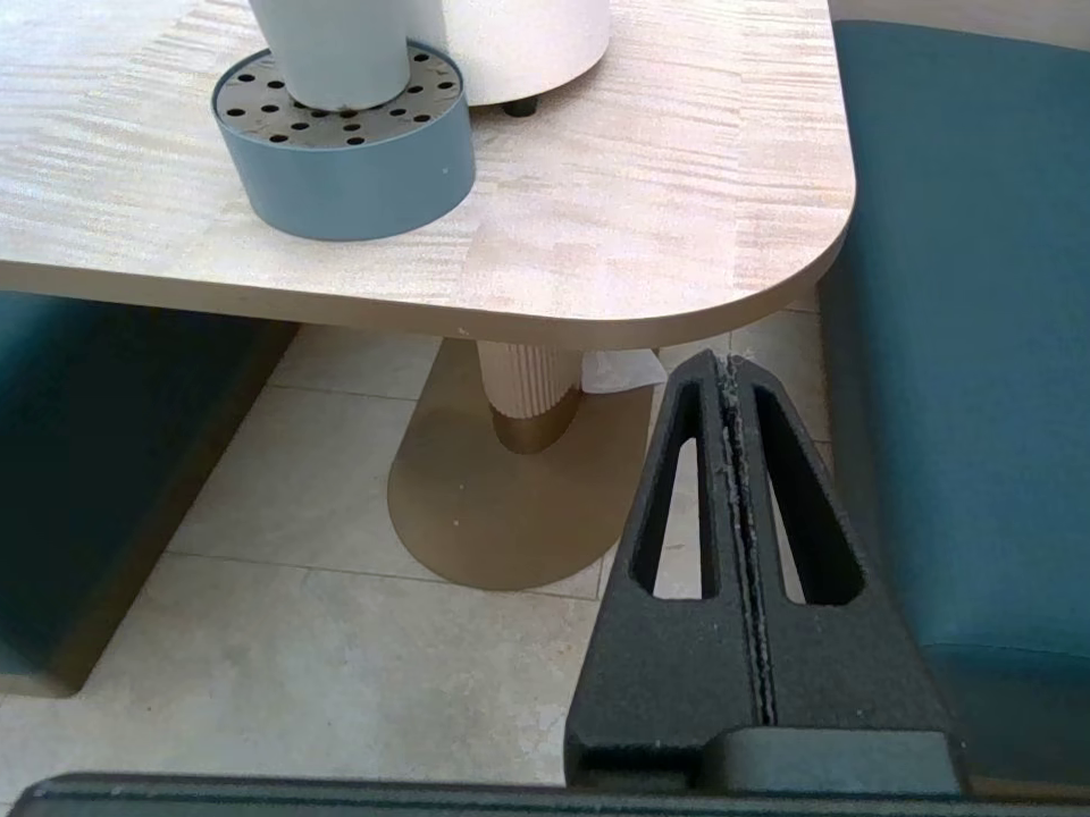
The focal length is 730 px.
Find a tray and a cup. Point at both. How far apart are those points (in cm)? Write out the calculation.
Tray: pixel (344, 170), depth ≈ 33.2 cm
Cup: pixel (330, 51), depth ≈ 32.8 cm
Difference across the image ≈ 5.3 cm
Depth difference = 33.2 - 32.8 = 0.4 cm
Straight-line distance = sqrt(difference across the image^2 + depth difference^2) = sqrt(5.3^2 + 0.4^2) = 5.3 cm
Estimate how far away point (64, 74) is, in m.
0.492
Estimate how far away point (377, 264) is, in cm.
34.8
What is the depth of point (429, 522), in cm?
102.0
